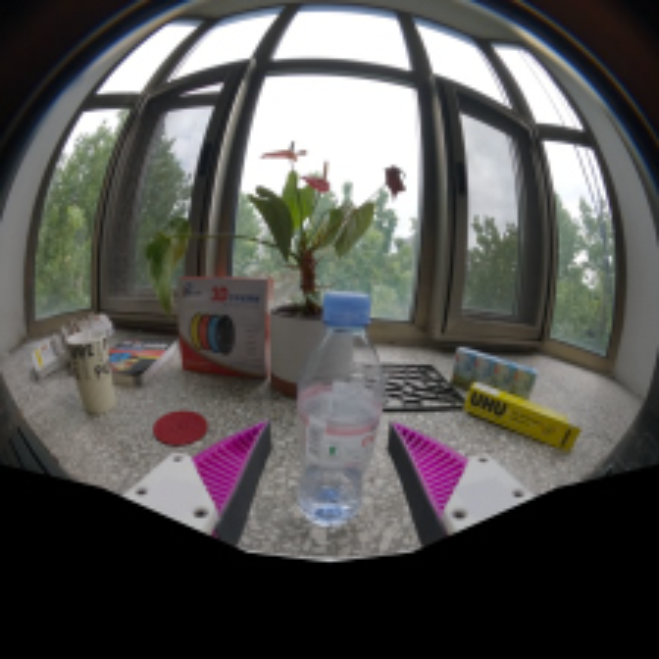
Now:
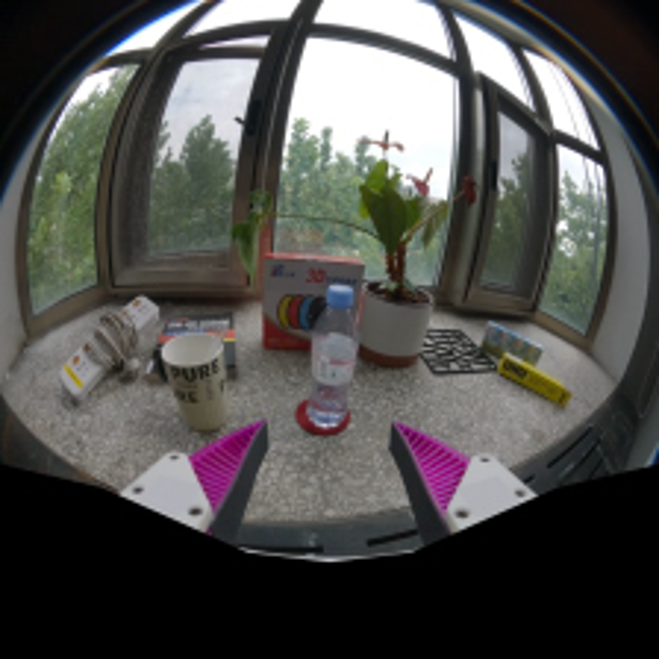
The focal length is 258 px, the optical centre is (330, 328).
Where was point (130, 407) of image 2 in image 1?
[63, 388]
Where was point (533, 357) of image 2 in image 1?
[525, 387]
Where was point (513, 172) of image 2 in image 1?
[491, 178]
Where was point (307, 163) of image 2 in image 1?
hidden
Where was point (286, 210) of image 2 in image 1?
[242, 246]
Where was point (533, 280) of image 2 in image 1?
[537, 303]
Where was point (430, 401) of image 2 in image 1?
hidden
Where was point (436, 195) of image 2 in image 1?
[402, 217]
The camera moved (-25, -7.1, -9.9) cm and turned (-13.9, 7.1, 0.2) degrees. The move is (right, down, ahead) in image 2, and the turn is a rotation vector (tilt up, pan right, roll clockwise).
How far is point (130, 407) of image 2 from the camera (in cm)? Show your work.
Same point in image 1: (63, 388)
Lens distortion: too large to triangulate
Estimated depth ≈ 33.4 cm
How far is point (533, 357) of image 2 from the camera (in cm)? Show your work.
Same point in image 1: (525, 387)
Lens distortion: too large to triangulate
Estimated depth ≈ 56.7 cm
